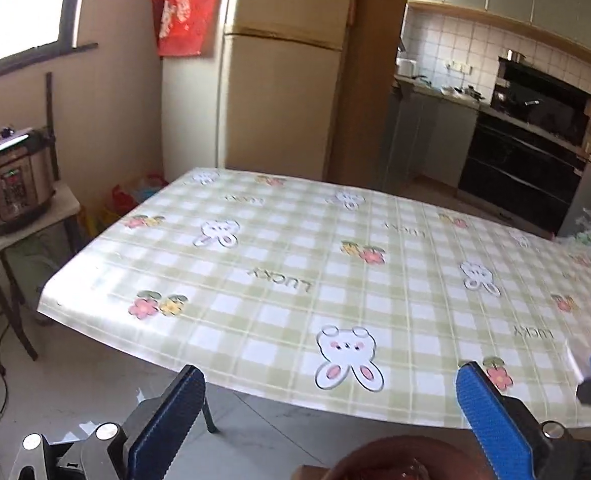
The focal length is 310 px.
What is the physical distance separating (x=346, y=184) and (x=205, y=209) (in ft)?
2.72

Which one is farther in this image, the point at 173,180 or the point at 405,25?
the point at 405,25

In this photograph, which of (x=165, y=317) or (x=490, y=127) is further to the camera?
(x=490, y=127)

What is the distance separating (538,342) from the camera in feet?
1.15

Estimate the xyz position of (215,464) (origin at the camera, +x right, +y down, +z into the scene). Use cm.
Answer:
(-21.0, 52.5, 58.8)

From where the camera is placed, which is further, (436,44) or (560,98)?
(436,44)

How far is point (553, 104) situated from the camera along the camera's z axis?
1711mm

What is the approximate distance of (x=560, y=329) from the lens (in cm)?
37.5

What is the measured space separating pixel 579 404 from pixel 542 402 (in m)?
0.08

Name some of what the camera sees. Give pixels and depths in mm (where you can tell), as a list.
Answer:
- lid [575, 361]: 313 mm
- pressure cooker [11, 183]
- table [331, 269]: 475 mm

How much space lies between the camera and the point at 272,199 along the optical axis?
678 mm

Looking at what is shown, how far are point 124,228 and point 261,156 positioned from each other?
52.5 cm

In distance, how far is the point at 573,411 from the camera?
240mm

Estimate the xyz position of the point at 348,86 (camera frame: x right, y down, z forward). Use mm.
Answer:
(186, -589, 1079)

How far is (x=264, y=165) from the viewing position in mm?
981

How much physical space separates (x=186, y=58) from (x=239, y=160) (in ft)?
1.35

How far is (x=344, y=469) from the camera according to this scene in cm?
30.3

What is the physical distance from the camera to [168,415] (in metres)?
0.08
